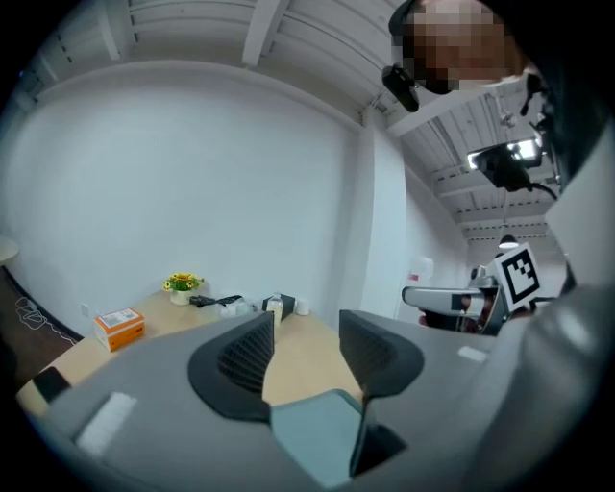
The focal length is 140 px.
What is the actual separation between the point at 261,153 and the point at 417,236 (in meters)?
2.181

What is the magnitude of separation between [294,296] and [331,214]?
72.1 cm

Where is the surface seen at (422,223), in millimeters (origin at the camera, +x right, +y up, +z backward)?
(1779, 296, -1877)

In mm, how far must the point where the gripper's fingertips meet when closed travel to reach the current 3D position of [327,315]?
1197

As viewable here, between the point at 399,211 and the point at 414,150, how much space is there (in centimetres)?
144.9

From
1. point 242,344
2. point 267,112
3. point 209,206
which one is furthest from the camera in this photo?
point 267,112

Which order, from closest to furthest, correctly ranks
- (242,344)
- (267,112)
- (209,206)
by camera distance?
(242,344) < (209,206) < (267,112)

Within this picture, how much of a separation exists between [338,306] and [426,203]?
227.2 cm

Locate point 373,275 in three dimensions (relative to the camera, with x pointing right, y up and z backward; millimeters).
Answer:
(511, -252, -1041)

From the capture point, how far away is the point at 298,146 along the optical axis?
108.6cm

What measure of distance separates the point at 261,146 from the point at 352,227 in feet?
3.273

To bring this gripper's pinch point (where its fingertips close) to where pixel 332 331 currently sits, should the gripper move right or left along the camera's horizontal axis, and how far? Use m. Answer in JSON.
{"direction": "right", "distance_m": 0.128}

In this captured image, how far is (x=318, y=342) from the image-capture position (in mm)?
574

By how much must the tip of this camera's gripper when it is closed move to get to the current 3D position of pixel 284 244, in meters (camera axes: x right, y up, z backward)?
(-0.164, 0.040, -0.917)

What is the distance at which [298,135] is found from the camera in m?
1.088

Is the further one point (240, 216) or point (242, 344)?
point (240, 216)

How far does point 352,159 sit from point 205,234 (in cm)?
147.2

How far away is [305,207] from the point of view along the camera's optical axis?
1.102m

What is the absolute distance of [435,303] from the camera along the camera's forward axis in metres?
0.134

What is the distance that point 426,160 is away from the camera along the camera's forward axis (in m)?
1.800

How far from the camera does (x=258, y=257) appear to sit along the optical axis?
945mm

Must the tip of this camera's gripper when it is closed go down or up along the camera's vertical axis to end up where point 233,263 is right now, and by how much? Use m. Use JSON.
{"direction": "down", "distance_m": 0.084}

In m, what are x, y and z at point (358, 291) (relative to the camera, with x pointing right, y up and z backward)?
(0.395, -0.372, -1.031)

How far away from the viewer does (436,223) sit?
2162 millimetres

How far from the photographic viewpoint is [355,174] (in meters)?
1.339

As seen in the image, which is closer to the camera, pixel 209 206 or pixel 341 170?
pixel 209 206

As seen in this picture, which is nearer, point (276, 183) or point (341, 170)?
point (276, 183)
